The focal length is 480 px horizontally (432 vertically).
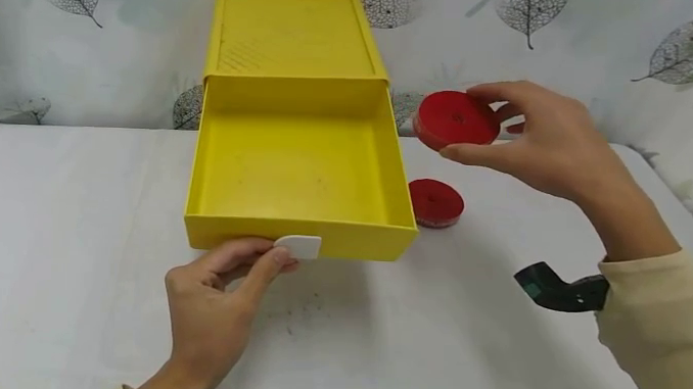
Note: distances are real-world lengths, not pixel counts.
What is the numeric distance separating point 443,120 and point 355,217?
0.129 metres

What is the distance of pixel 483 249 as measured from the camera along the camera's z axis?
648 millimetres

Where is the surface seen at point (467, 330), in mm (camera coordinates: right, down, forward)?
(120, 156, 576)

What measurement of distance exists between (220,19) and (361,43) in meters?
0.168

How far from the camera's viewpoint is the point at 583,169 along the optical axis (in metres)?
0.403

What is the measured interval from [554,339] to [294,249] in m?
0.329

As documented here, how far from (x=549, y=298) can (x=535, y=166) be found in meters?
0.113

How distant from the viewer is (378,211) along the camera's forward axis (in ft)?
1.565

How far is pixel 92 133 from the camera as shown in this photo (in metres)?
0.666

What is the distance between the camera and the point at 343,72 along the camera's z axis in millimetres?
503

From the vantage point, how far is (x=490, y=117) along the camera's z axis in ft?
1.621

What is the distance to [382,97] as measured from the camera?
1.670 ft

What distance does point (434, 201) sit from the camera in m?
0.664

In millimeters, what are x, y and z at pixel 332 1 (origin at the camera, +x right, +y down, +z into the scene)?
(-13, -266, 592)

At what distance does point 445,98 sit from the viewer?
19.30 inches

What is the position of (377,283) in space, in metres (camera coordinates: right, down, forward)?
(0.033, 0.111, 0.598)
